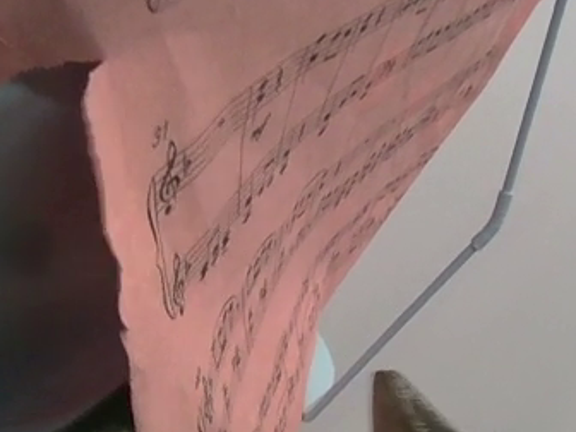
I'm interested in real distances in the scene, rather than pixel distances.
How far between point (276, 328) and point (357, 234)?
2.18 inches

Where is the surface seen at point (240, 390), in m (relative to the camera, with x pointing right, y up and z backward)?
(-0.011, -0.039, -0.165)

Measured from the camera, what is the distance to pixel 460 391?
53.4cm

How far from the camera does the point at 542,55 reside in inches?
20.88

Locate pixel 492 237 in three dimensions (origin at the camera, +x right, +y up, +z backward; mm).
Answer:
(150, -16, -536)

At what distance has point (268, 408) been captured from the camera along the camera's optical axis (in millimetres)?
195

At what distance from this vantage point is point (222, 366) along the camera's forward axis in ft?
0.48

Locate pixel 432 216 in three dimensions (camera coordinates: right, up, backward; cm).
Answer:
(10.9, -0.1, -55.4)

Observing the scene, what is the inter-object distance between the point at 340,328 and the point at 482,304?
0.11 metres

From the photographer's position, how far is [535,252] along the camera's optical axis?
523 mm

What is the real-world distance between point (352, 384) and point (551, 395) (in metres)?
0.15

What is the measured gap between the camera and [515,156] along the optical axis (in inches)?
20.97

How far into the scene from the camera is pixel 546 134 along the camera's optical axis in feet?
1.73

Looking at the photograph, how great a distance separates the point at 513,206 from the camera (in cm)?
53.1

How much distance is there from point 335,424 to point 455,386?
10.0cm

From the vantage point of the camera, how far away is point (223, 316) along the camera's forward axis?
141 millimetres
